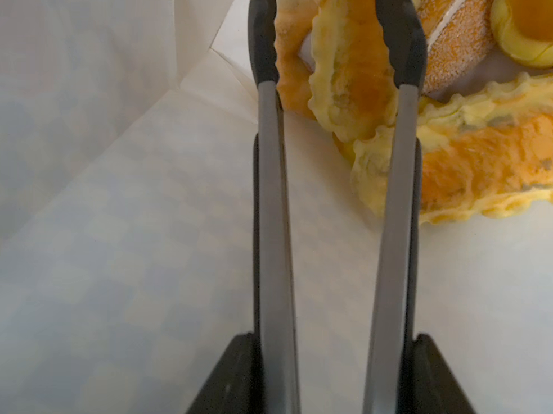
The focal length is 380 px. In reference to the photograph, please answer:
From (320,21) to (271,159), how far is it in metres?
0.108

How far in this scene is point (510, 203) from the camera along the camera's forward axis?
0.581ft

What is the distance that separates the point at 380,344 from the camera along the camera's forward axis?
8.7 centimetres

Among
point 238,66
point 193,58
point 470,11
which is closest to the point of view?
point 470,11

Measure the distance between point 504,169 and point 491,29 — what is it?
7.8 cm

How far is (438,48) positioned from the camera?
0.201m

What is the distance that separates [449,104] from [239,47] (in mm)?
143

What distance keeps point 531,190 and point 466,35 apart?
0.298 ft

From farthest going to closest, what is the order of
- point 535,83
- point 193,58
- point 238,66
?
point 238,66 > point 193,58 > point 535,83

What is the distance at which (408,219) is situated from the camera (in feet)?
0.307

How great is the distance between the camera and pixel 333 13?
16.9 centimetres

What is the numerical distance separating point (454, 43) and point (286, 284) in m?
0.180

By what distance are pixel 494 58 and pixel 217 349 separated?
0.201 meters

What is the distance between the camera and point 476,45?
0.196 meters

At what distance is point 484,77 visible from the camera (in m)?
0.203

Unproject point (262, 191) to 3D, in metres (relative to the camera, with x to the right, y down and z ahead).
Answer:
(-0.003, -0.004, 0.102)

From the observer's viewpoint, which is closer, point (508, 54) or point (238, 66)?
point (508, 54)

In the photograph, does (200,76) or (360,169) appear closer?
(360,169)

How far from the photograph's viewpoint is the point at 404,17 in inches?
4.63

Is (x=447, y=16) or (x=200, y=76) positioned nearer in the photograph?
(x=447, y=16)

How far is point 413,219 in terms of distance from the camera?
95 mm

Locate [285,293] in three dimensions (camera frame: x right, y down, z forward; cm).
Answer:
(0.3, 1.8, 9.3)

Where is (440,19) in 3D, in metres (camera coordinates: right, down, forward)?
(0.094, -0.100, 0.194)
